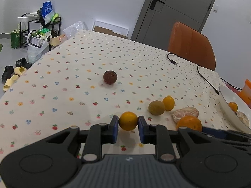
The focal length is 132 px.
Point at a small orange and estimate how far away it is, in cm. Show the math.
Location: (128, 121)
Edge pixels: (128, 111), (128, 131)
Size in the image = 131 - 111 = 20 px
Actual size ≈ 2.2 cm
Depth = focal length × actual size / size in the image = 132 × 2.2 / 20 = 14.5 cm
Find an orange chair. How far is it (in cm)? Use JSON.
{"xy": [190, 44], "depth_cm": 72.4}
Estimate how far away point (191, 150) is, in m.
0.06
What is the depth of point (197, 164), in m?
0.05
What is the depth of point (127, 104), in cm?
22.0
